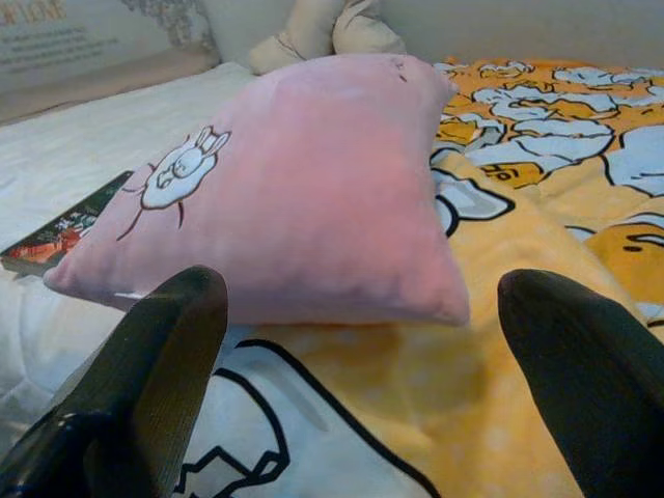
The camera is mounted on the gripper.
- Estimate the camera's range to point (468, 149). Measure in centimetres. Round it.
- About 60 centimetres
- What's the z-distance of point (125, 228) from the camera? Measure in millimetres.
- About 251 millimetres
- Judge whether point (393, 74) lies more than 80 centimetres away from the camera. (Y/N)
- N
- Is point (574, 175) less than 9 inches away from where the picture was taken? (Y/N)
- N
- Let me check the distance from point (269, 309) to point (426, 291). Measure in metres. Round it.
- About 0.08 metres
